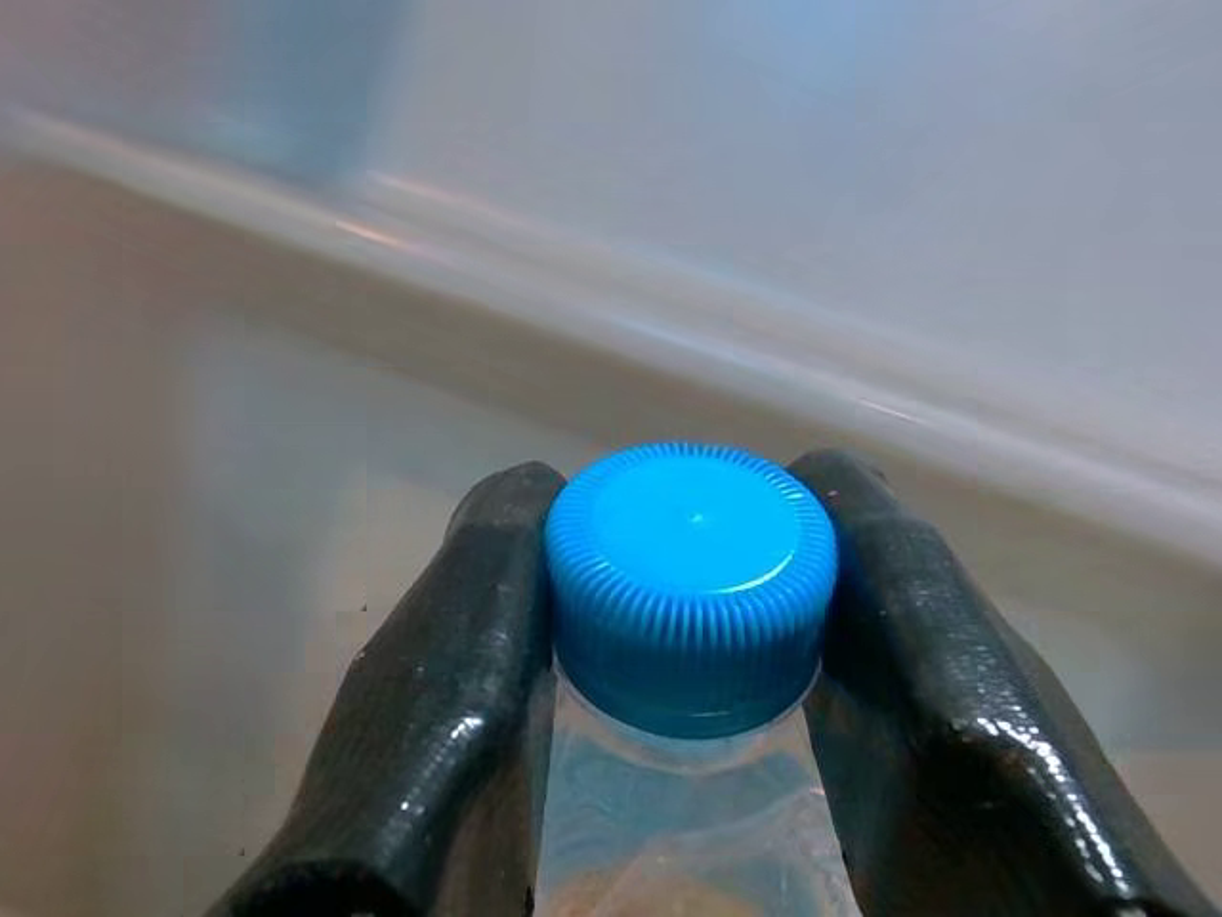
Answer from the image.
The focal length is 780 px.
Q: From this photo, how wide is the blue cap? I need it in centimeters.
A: 2.6 cm
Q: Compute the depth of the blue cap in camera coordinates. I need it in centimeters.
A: 7.5 cm
